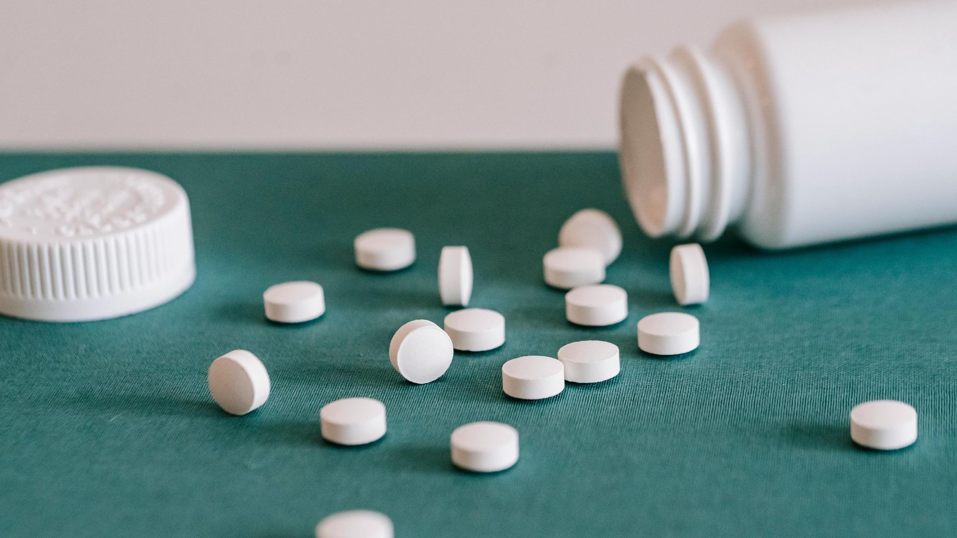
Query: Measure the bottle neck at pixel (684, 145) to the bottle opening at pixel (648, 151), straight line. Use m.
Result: 0.027 m
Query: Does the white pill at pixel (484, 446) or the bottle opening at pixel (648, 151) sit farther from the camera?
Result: the bottle opening
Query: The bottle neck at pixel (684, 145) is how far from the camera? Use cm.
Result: 27.5 cm
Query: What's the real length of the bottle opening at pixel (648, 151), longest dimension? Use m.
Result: 0.032 m
